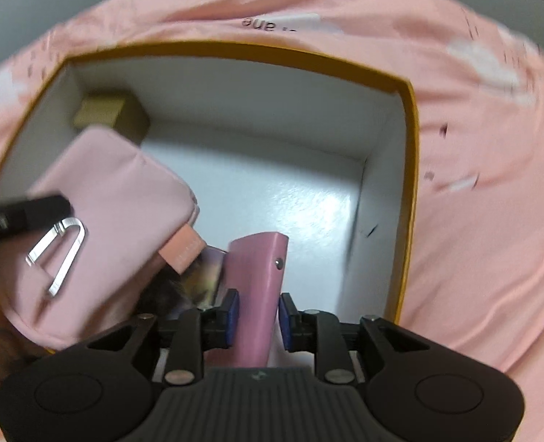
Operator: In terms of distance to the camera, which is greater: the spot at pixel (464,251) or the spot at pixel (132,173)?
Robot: spot at pixel (464,251)
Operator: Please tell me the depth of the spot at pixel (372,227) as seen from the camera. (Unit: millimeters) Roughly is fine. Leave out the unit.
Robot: 170
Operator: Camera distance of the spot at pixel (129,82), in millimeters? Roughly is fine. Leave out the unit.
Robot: 205
